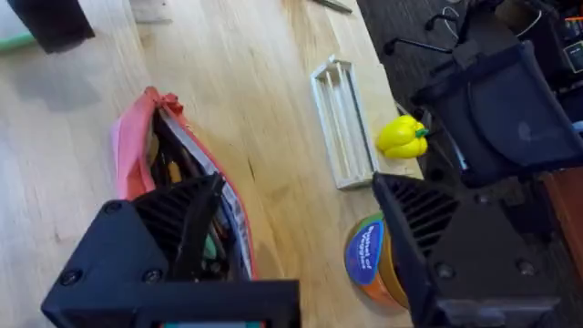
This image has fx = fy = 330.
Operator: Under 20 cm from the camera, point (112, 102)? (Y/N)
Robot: N
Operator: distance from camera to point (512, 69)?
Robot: 112.9 cm
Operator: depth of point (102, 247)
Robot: 12.0 cm
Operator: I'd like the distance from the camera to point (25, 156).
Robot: 32.0 cm
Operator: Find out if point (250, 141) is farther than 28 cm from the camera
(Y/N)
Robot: Y
